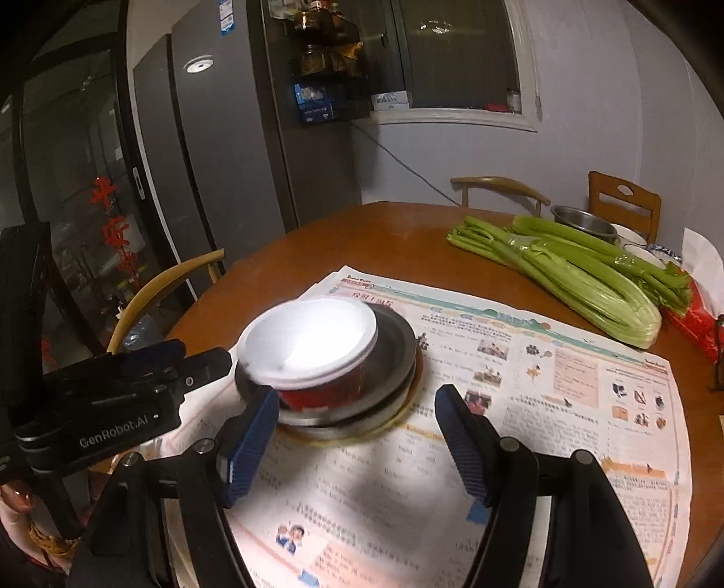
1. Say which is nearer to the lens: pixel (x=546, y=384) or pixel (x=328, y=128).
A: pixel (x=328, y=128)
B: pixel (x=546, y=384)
B: pixel (x=546, y=384)
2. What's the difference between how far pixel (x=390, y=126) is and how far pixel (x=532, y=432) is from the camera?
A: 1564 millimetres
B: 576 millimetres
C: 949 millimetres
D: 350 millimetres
C: 949 millimetres
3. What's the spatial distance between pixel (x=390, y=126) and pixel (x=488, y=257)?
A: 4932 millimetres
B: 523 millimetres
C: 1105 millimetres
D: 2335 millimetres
C: 1105 millimetres
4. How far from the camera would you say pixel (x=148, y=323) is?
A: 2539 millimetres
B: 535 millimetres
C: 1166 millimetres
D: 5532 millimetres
C: 1166 millimetres
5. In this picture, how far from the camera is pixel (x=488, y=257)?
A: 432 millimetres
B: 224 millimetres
A: 432 millimetres
